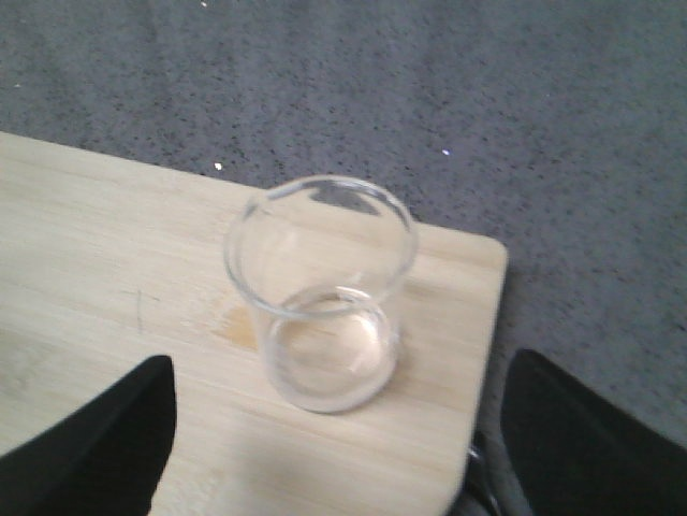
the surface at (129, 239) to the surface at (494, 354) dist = 151 mm
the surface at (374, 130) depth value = 290 mm
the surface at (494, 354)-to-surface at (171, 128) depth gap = 98 mm
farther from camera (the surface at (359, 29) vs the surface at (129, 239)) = the surface at (359, 29)
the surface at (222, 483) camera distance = 151 mm
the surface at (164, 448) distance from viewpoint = 86 mm
